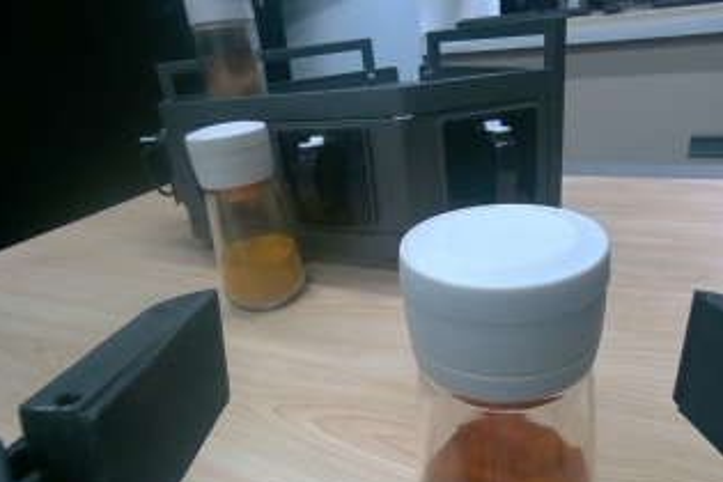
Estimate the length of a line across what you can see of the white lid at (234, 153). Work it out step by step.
Real span ~ 5.7 cm
Endpoints: (192, 162), (268, 147)
Span in the image = sqrt((268 - 192)**2 + (162 - 147)**2) = 77 px
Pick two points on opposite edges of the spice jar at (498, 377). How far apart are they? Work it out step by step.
Real span ~ 4.9 cm
Endpoints: (421, 377), (591, 377)
Span in the image = 591 - 421 = 170 px
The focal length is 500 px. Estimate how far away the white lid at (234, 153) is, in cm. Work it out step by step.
Depth = focal length * real span / span in the image = 500 * 5.7 / 77 = 37.0 cm
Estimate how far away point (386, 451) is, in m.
0.27
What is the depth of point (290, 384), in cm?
32.6
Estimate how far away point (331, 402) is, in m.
0.30
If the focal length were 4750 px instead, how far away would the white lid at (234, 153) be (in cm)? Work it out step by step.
Depth = focal length * real span / span in the image = 4750 * 5.7 / 77 = 351.6 cm
